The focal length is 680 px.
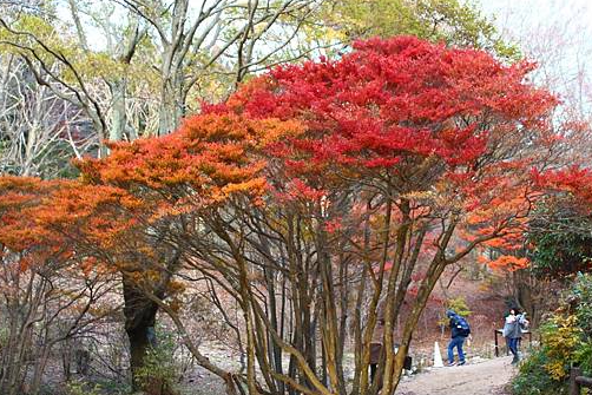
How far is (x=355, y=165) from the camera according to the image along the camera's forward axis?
763 cm

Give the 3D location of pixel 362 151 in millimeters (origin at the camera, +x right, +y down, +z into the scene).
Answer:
(741, -511, 7600)

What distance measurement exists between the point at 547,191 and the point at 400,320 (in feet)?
55.8

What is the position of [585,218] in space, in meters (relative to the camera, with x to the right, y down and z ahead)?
(3.54, 0.26, 8.26)

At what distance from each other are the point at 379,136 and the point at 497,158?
1684 mm

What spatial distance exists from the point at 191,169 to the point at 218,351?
13.3 meters

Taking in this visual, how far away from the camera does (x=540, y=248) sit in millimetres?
10343

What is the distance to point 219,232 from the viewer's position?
799 centimetres

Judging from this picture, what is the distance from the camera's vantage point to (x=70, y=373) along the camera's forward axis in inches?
515

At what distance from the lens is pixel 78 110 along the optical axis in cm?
2554

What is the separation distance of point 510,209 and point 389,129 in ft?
5.65

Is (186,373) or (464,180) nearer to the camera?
(464,180)

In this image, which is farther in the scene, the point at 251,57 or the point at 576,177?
the point at 251,57

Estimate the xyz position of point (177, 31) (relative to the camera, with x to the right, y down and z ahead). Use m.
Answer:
(-2.11, -2.97, 12.35)

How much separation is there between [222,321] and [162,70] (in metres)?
6.31

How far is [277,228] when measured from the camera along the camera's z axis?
9.27 m

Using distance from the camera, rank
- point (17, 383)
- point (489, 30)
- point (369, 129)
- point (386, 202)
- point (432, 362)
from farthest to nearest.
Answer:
1. point (432, 362)
2. point (489, 30)
3. point (17, 383)
4. point (386, 202)
5. point (369, 129)

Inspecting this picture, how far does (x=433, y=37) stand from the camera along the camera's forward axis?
13551 mm

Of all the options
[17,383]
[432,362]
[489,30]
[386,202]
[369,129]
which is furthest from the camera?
[432,362]

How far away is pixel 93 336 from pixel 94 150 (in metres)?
15.0

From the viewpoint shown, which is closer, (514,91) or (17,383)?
(514,91)

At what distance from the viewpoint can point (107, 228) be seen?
27.2ft

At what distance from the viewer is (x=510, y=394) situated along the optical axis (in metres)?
10.9
